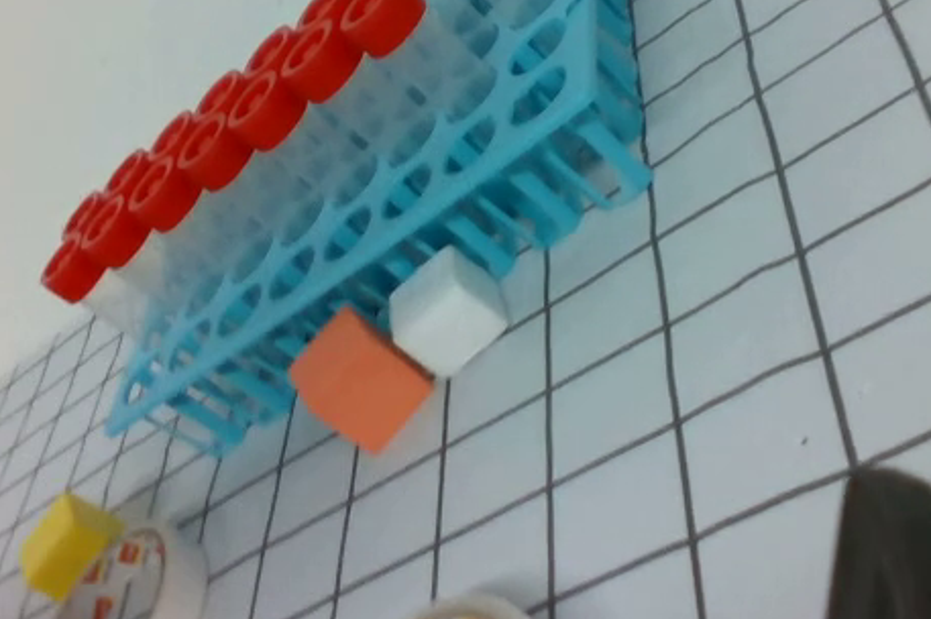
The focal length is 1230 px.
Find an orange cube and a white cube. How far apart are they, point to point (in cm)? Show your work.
Orange cube: pixel (353, 379), depth ~ 45.3 cm
White cube: pixel (449, 312), depth ~ 44.4 cm
Difference in the image plane ~ 4.3 cm
Depth difference = 45.3 - 44.4 = 0.9 cm
Distance = sqrt(difference in the image plane**2 + depth difference**2) = sqrt(4.3**2 + 0.9**2) = 4.4 cm
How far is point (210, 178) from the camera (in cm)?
49.7
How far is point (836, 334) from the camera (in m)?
0.338
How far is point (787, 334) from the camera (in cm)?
35.0
